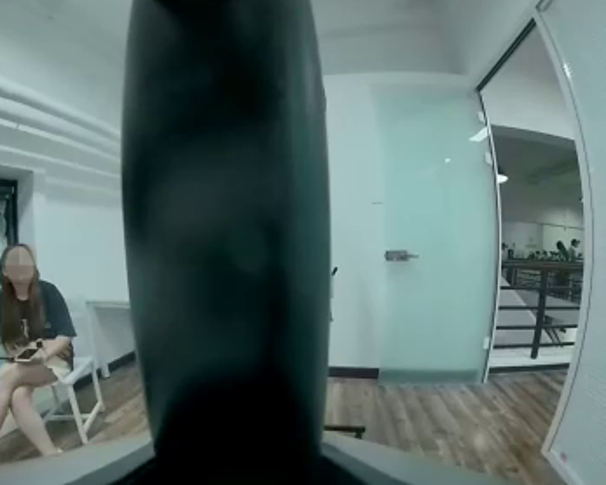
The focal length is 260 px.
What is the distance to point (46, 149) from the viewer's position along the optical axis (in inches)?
56.35

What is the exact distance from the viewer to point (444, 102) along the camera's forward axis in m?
2.073

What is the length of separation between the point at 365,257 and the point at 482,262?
929 mm

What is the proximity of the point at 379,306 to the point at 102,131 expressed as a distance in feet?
8.228

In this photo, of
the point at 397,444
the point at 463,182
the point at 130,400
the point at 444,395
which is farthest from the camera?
the point at 463,182

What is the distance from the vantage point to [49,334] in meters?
0.943

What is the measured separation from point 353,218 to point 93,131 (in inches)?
81.76

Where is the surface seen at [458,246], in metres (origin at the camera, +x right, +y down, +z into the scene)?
(1.198, -0.001, 2.003)

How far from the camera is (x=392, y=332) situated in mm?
2039

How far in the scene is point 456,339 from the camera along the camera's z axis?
1965 mm

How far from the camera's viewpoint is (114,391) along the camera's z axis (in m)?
1.526

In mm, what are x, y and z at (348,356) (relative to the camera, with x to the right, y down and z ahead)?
(406, 927, 2081)

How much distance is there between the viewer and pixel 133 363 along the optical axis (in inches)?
83.74

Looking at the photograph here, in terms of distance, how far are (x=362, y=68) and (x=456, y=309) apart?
6.814 ft

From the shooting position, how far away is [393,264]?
2061 mm

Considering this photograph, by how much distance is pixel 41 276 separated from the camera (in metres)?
1.301

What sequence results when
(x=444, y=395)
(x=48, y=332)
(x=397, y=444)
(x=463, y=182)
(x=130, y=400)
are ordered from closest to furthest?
(x=48, y=332) → (x=397, y=444) → (x=130, y=400) → (x=444, y=395) → (x=463, y=182)

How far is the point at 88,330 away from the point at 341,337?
86.08 inches

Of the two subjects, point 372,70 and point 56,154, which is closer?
point 56,154

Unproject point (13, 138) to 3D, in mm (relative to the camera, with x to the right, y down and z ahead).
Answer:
(-1913, -875, 1148)

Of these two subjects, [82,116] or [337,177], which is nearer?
[82,116]

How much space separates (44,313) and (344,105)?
2.576 meters

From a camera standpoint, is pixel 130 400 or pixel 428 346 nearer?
pixel 130 400
